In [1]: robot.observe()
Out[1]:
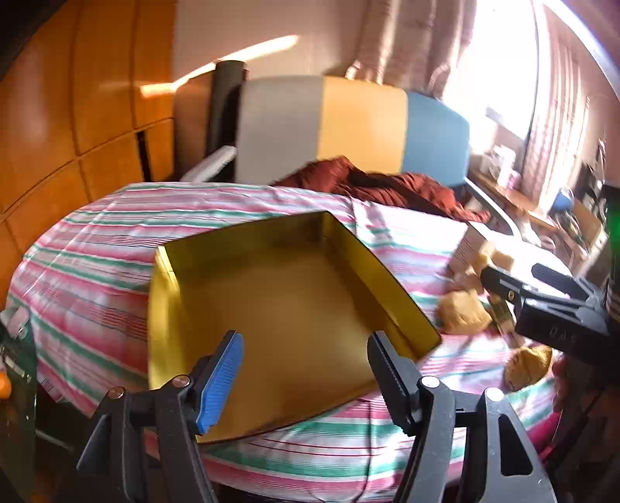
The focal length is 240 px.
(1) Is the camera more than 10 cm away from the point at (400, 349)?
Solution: yes
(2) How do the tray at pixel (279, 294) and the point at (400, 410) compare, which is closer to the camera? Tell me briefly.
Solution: The point at (400, 410) is the nearer one.
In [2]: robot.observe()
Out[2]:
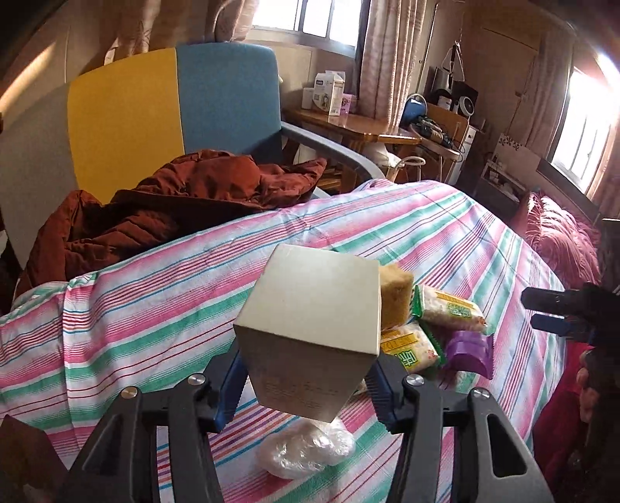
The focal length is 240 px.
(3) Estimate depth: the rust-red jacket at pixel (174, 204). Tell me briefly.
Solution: The rust-red jacket at pixel (174, 204) sits about 33.3 cm away.
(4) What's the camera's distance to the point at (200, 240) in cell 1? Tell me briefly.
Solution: The point at (200, 240) in cell 1 sits about 32.8 cm away.
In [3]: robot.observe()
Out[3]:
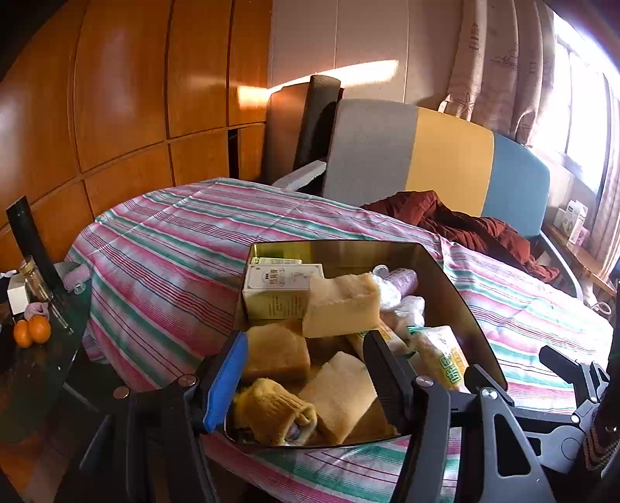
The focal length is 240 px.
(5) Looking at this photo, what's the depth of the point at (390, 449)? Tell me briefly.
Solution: The point at (390, 449) sits about 16.6 cm away.
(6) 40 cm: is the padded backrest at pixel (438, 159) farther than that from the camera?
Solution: yes
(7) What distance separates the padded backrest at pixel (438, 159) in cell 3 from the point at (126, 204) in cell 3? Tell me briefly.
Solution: Estimated: 119.7 cm.
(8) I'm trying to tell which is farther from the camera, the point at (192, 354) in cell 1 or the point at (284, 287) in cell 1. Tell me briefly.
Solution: It would be the point at (284, 287) in cell 1.
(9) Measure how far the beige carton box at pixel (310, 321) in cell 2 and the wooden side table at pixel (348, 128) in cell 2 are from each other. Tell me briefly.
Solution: Looks like 91.8 cm.
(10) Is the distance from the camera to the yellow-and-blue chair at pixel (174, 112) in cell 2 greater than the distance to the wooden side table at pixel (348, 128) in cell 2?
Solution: no
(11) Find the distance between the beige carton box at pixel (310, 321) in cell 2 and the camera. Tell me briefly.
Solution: 8.1 cm from the camera.
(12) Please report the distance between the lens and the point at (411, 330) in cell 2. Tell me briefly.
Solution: The point at (411, 330) in cell 2 sits about 21.3 cm away.
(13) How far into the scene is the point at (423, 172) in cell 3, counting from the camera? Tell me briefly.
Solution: The depth is 87.7 cm.
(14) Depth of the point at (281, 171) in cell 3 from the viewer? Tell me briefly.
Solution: Roughly 135.2 cm from the viewpoint.
